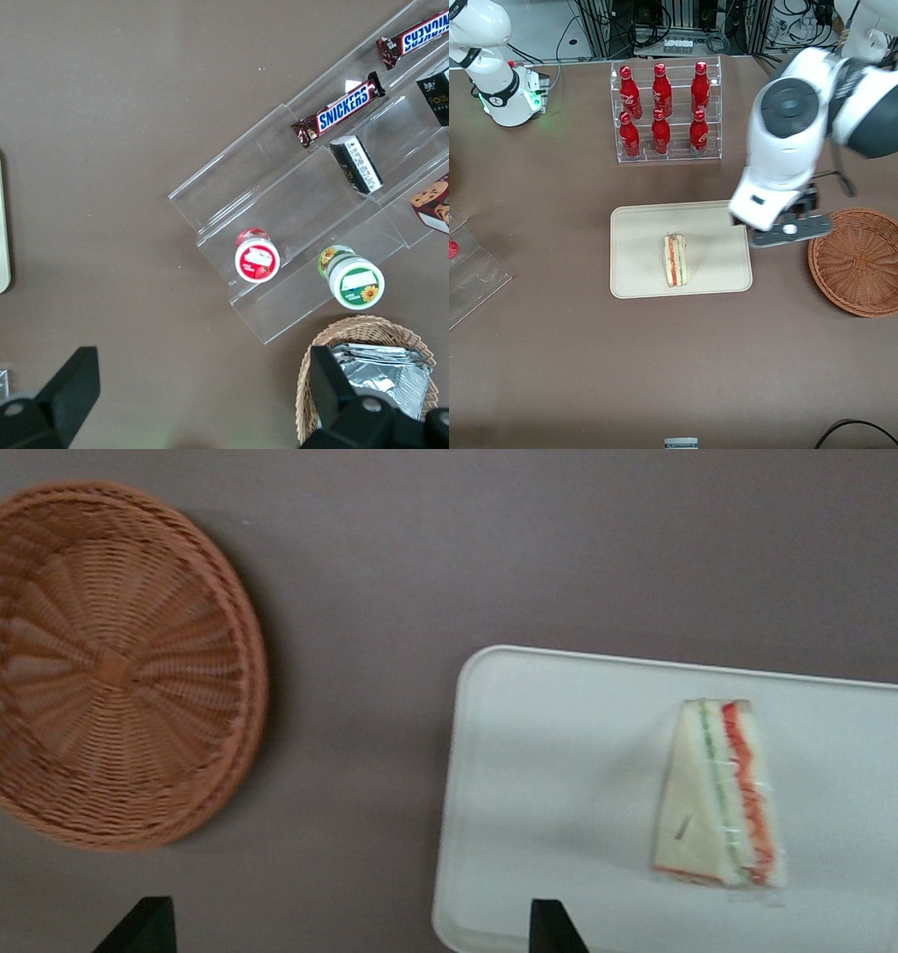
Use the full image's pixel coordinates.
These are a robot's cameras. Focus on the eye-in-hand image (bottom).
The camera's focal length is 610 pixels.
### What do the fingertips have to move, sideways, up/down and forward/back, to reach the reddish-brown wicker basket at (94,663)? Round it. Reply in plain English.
10 inches to the left, 1 inch up and 14 inches forward in the gripper frame.

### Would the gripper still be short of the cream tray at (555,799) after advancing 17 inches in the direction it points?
Nope.

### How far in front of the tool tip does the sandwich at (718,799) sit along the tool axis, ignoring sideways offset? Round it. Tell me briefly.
11 inches more.

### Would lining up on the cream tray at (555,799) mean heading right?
Yep.

